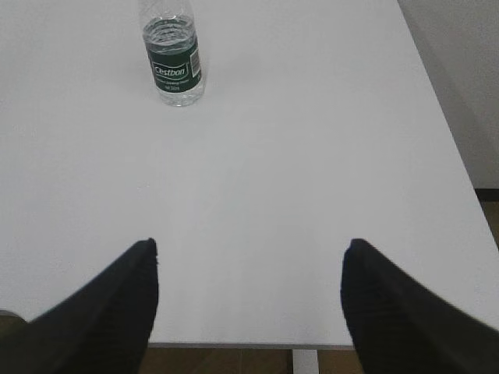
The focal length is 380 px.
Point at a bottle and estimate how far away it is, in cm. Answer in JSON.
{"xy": [172, 58], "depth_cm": 41.3}
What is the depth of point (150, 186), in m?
0.40
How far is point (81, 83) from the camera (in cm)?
49.3
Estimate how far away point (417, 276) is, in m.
0.33
